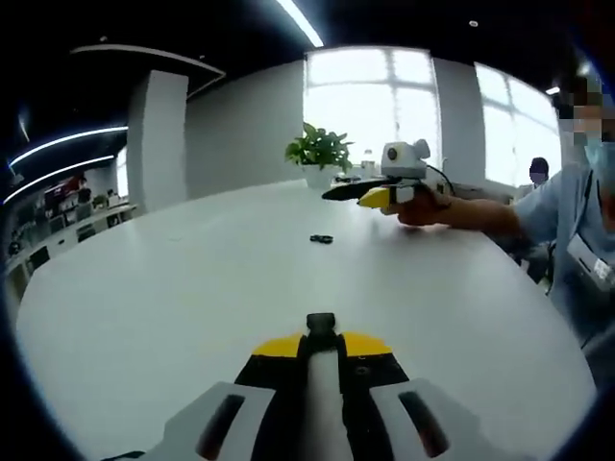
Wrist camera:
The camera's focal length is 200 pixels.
point x=294, y=77 vs point x=252, y=204, which is further away
=> point x=294, y=77
Please verify whether the lens is less than 5.4 cm from point x=249, y=334. Yes or no?
=> No.
Estimate how far point x=166, y=286 lies from point x=294, y=77 in the physical scene. Measure in centimetres. Number only.
=> 305.4
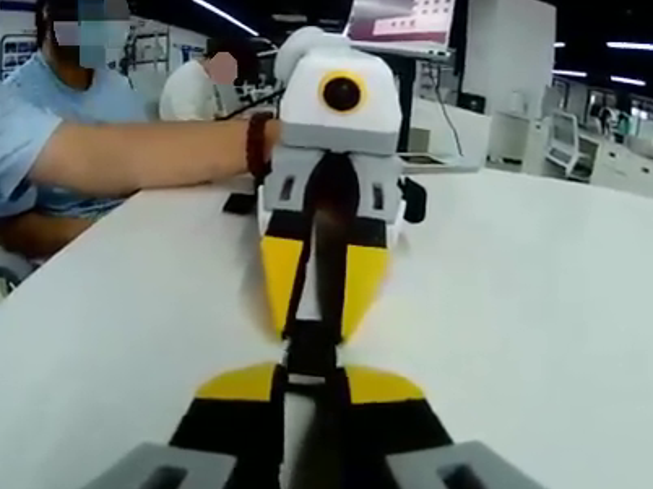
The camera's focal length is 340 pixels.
point x=476, y=195 vs point x=322, y=302, which is further away
=> point x=476, y=195
Please verify whether the lens is less than 4 cm from point x=518, y=441. Yes or no?
=> No.
Estimate how far point x=541, y=49 lies from point x=176, y=44 in the physical scene. Measure in centimetres. Number only.
=> 578.9
